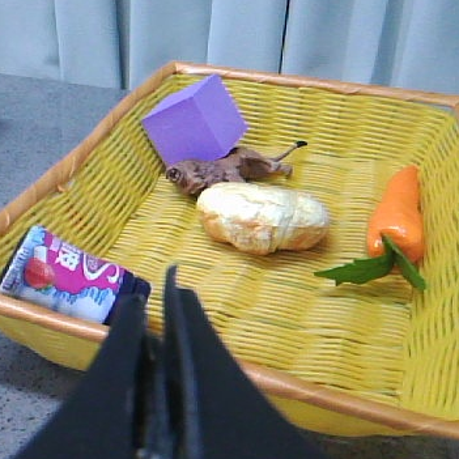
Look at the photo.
**Question:** If you push the pink packet @ [71, 275] toward the centre of the photo, on which side of it are you, left or right?
**Answer:** left

**Question:** To tow the carrot further from the centre of the photo, which side of it should the rope be tied to, right or left?
**Answer:** right

**Question:** Imagine showing someone this image flipped left-to-right; which object would they see farther left, the pink packet @ [71, 275] or the carrot?
**Answer:** the carrot

